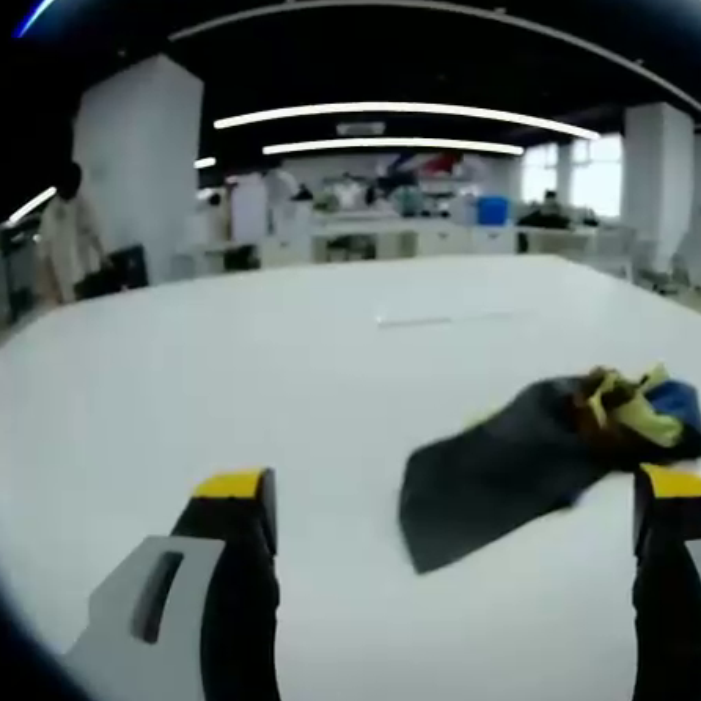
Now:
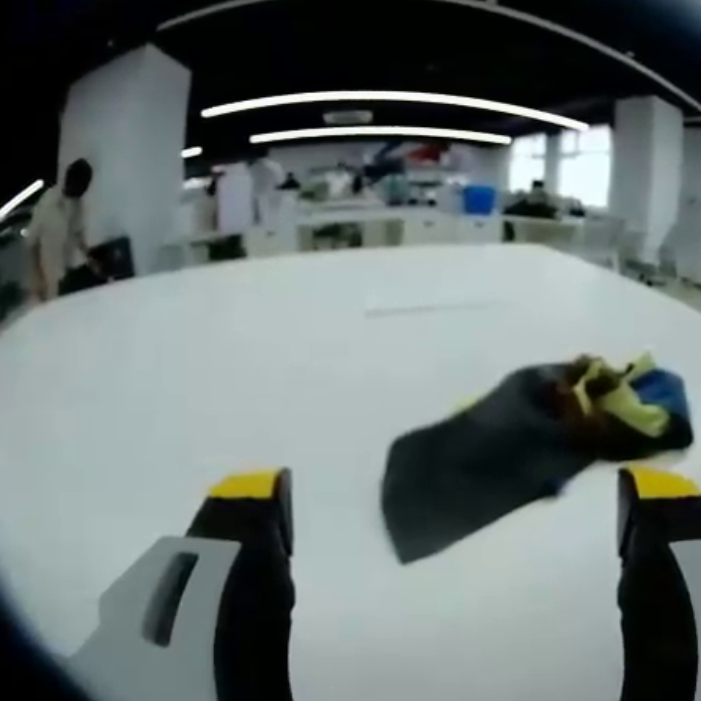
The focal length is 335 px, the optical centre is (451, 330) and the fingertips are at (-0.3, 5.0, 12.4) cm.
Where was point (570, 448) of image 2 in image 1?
[585, 460]
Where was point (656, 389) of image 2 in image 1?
[670, 399]
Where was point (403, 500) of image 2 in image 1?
[420, 512]
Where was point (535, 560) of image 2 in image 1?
[550, 570]
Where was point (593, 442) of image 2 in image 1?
[608, 453]
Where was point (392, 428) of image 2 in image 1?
[408, 440]
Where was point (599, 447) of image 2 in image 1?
[614, 458]
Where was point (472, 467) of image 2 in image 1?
[489, 480]
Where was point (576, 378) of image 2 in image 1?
[591, 390]
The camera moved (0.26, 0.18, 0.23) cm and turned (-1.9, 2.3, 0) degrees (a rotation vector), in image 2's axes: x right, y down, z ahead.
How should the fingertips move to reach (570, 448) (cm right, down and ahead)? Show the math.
Match in image 1: (585, 460)
Lens distortion: too large to triangulate
Estimated depth ≈ 25.0 cm
Right of the camera ≈ 9.7 cm
Down from the camera ≈ 9.7 cm
From the fingertips = (right, down, depth) - fingertips = (9.7, 9.7, 25.0) - (-0.3, 5.0, 12.4) = (10.0, 4.7, 12.6) cm
Is that point where the fingertips would close? no
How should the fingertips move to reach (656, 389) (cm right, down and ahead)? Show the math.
Match in image 1: (670, 399)
Lens distortion: too large to triangulate
Estimated depth ≈ 27.3 cm
Right of the camera ≈ 19.6 cm
Down from the camera ≈ 5.6 cm
From the fingertips = (right, down, depth) - fingertips = (19.6, 5.6, 27.3) - (-0.3, 5.0, 12.4) = (19.9, 0.6, 14.9) cm
Is that point where the fingertips would close? no
